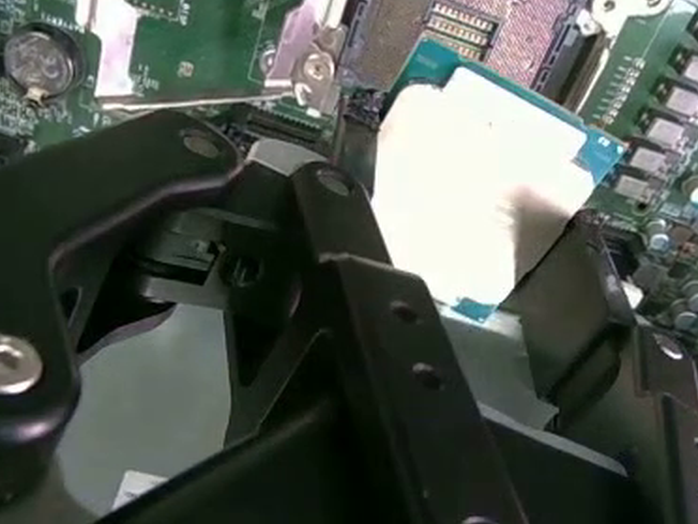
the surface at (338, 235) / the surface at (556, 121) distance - 59 millimeters.
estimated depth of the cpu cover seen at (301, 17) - 201 millimeters.
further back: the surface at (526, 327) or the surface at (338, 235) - The surface at (526, 327).
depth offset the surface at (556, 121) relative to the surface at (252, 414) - 35 millimeters.
